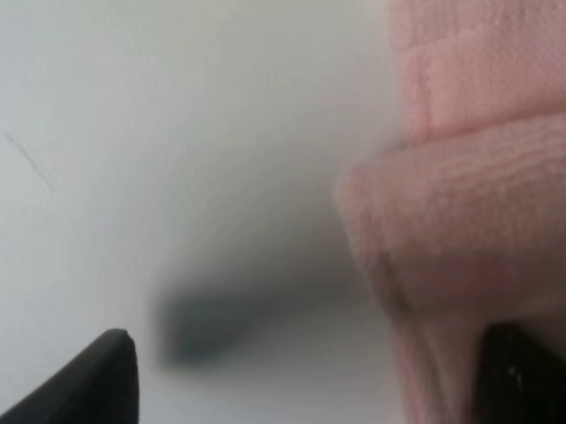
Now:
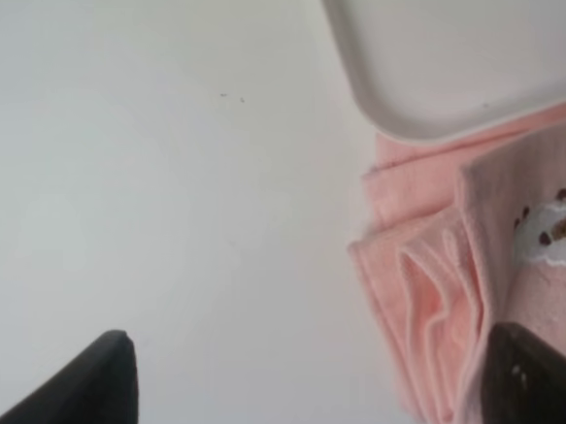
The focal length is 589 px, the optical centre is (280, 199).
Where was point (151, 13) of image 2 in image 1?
out of view
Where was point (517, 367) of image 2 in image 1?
on the gripper
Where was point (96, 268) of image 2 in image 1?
out of view
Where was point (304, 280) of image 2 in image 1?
[190, 221]
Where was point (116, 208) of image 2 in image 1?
out of view
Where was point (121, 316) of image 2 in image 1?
out of view
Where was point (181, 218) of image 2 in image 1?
out of view
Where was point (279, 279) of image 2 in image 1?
[128, 215]
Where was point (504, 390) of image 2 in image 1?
on the gripper
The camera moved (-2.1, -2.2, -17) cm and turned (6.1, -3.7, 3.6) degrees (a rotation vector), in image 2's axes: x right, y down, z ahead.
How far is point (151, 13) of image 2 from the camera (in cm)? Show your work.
Match in image 1: out of view, so can't triangulate
Depth by eye ≈ 26.4 cm
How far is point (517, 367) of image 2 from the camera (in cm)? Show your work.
Match in image 1: it moves with the camera, so can't triangulate
Depth by eye ≈ 9.7 cm
